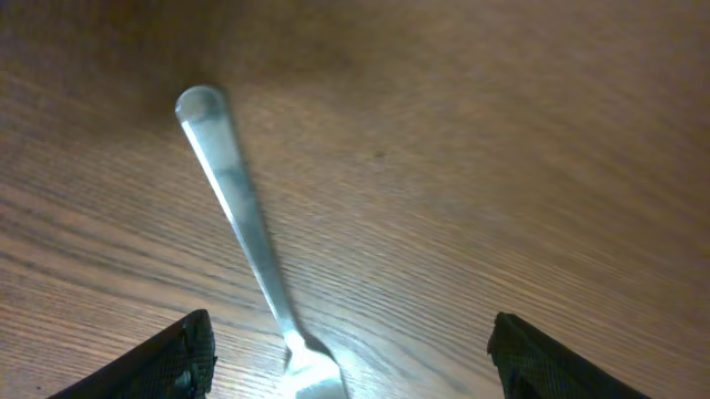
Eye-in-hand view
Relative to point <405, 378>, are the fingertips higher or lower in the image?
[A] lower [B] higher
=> B
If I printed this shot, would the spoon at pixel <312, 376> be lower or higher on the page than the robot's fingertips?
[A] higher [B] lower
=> B
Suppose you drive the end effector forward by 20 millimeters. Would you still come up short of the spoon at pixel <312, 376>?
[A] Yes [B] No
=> A
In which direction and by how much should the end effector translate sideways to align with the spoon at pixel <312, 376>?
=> Left: 1.9 centimeters.
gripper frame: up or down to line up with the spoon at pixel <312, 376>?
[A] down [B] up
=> A
